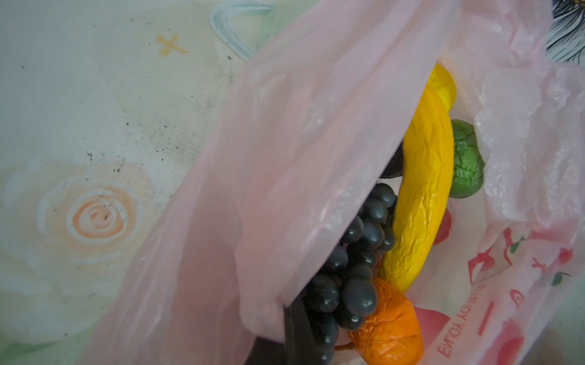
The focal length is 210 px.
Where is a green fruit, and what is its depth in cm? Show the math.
Location: (466, 161)
Opposite edges: (466, 197), (468, 123)
Size in pixels = √((468 − 466)² + (197 − 123)²) = 74 px
Physical size ≈ 6.1 cm
Depth = focal length × physical size ÷ size in pixels = 210 × 6.1 ÷ 74 = 17.3 cm
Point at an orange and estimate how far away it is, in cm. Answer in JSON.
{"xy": [389, 325], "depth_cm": 12.3}
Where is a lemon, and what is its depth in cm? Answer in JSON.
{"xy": [443, 85], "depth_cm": 15.6}
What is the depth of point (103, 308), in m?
0.121
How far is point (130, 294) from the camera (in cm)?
12.7
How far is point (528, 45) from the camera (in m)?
0.144
